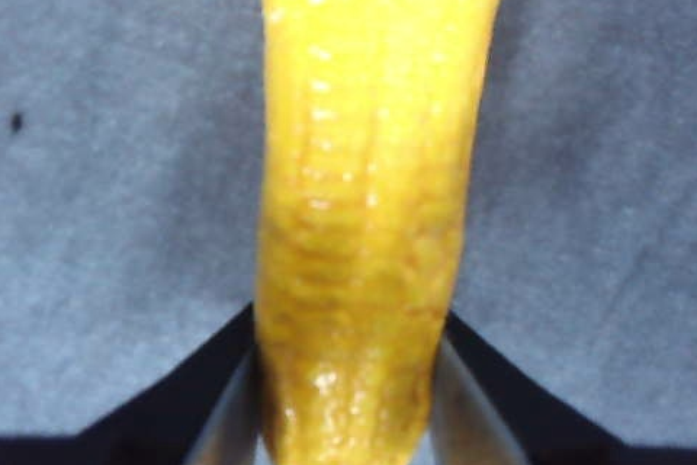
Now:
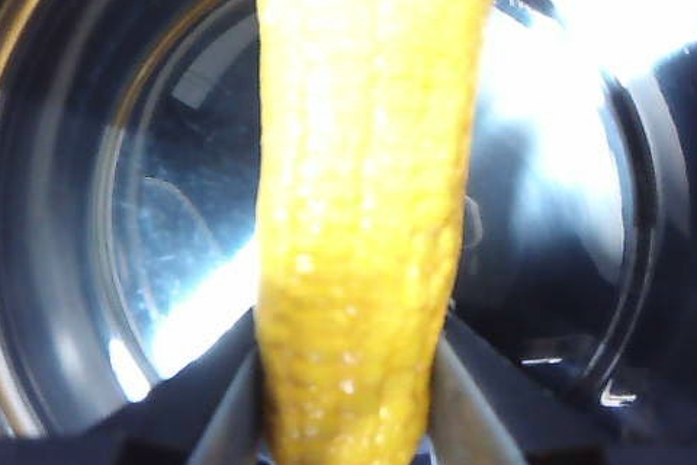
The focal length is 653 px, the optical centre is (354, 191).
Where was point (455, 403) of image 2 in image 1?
moved
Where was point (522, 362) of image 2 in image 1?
on the gripper
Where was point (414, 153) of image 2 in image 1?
moved
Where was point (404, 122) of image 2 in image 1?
moved
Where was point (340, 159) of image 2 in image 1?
moved
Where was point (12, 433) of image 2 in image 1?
on the gripper
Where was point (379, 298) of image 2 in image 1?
moved
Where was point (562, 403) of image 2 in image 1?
on the gripper
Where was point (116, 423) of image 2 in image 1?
on the gripper
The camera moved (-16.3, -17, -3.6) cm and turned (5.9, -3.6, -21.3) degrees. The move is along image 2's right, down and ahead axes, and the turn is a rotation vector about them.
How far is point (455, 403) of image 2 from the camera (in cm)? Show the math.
In image 1: it moved, so can't triangulate
Estimated depth ~ 10.9 cm
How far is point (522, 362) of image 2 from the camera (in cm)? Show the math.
In image 1: it moves with the camera, so can't triangulate
Estimated depth ~ 11.9 cm
